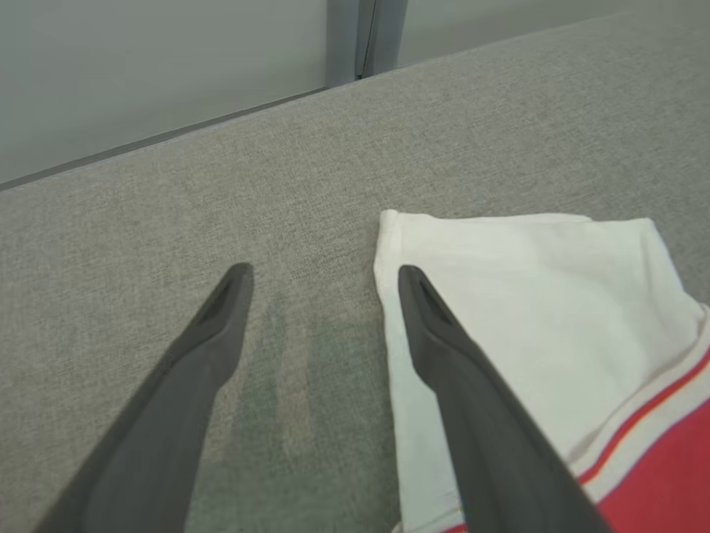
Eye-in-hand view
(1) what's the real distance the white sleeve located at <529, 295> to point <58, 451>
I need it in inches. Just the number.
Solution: 7.6
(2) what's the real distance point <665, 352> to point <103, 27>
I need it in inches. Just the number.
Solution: 19.3
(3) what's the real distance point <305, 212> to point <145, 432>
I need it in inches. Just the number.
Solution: 4.7
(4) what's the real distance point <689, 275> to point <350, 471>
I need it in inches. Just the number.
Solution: 6.8
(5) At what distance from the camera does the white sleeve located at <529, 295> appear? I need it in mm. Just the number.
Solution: 158
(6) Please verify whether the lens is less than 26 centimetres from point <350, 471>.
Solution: Yes.
